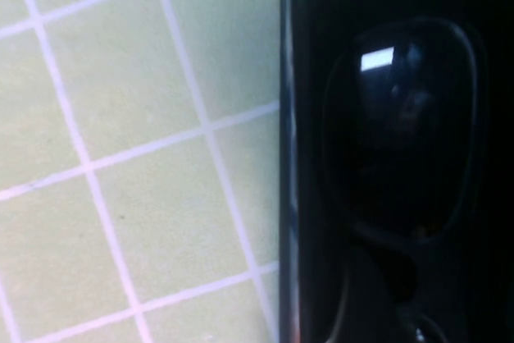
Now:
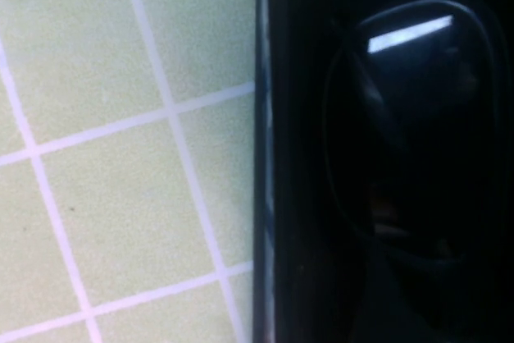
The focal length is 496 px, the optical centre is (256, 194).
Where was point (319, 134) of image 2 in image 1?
[338, 145]
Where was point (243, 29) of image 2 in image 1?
[268, 56]
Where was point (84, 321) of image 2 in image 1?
[133, 316]
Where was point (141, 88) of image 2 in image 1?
[181, 110]
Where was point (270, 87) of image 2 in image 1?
[294, 105]
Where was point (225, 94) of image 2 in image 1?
[254, 113]
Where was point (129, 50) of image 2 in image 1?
[170, 77]
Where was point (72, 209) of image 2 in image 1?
[122, 217]
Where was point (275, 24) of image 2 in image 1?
[297, 51]
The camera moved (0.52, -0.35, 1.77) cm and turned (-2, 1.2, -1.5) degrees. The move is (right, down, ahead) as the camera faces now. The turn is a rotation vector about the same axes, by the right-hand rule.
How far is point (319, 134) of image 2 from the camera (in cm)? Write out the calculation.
In image 1: (338, 145)
Lens distortion: small
With the camera's turn undone = (338, 145) rotated by (2, -1.2, 1.5) degrees = (329, 130)
Parallax in x = 329 - 319 = 10 px
Pixels from centre = 329 - 256 = 73 px
Depth = (focal length × move right - pixels from centre × move ahead) / parallax = (496 × 0.52 - 73 × 1.77) / 10 = (257.92 - 129.21) / 10 = 128.71 / 10 = 12.9 cm
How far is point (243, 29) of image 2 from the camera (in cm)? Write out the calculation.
In image 1: (268, 56)
Lens distortion: small
With the camera's turn undone = (268, 56) rotated by (2, -1.2, 1.5) degrees = (262, 37)
Parallax in x = 262 - 243 = 19 px
Pixels from centre = 262 - 256 = 6 px
Depth = (focal length × move right - pixels from centre × move ahead) / parallax = (496 × 0.52 - 6 × 1.77) / 19 = (257.92 - 10.62) / 19 = 247.3 / 19 = 13.0 cm
